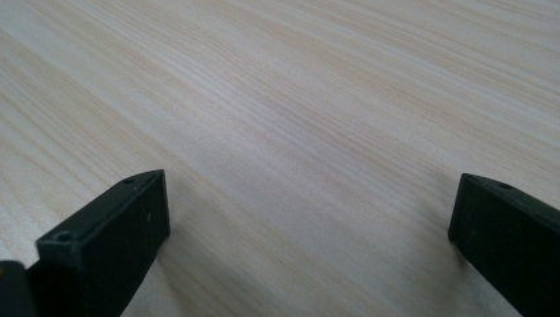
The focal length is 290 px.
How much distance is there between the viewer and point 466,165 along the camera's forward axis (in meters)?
0.108

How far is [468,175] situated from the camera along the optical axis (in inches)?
3.09

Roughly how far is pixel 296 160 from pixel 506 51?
11.5cm

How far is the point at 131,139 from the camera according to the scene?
113mm

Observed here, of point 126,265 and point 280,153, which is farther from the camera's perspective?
point 280,153

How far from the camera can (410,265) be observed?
92 mm

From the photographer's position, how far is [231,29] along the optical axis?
141 mm

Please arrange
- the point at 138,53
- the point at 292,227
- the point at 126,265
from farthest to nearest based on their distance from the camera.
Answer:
the point at 138,53 → the point at 292,227 → the point at 126,265

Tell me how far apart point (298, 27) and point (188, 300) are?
0.413ft

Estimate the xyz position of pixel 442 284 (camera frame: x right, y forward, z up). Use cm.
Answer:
(5.0, 8.9, -3.9)

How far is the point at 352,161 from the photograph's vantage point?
0.109 meters

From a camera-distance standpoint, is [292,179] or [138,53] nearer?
[292,179]

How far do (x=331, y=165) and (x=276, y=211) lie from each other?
27 millimetres

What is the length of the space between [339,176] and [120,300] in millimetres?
75

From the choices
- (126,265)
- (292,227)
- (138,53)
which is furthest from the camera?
(138,53)

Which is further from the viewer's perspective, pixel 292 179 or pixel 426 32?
pixel 426 32

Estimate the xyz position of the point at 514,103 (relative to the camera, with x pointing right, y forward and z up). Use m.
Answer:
(0.098, 0.121, 0.023)

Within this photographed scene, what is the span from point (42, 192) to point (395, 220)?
12.5 centimetres

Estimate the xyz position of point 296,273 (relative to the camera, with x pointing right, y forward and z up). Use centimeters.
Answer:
(0.5, 9.1, -3.6)

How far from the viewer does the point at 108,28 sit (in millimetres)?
142

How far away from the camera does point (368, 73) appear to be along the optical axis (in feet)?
0.421

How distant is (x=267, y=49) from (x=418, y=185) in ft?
0.288

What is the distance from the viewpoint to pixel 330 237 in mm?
96
